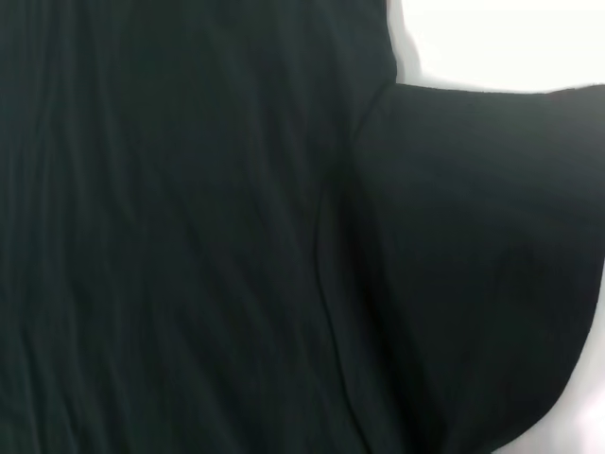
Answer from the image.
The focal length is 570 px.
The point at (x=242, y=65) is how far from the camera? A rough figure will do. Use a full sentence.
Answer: The point at (x=242, y=65) appears at a camera distance of 0.29 metres.
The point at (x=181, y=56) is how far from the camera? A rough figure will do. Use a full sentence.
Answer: The point at (x=181, y=56) appears at a camera distance of 0.32 metres.
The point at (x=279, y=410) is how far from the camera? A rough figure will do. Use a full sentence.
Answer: The point at (x=279, y=410) appears at a camera distance of 0.24 metres.
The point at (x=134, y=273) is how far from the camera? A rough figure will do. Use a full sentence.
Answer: The point at (x=134, y=273) appears at a camera distance of 0.30 metres.
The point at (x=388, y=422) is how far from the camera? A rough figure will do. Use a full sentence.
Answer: The point at (x=388, y=422) appears at a camera distance of 0.21 metres.
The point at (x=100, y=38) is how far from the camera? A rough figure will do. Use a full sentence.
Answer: The point at (x=100, y=38) appears at a camera distance of 0.36 metres.
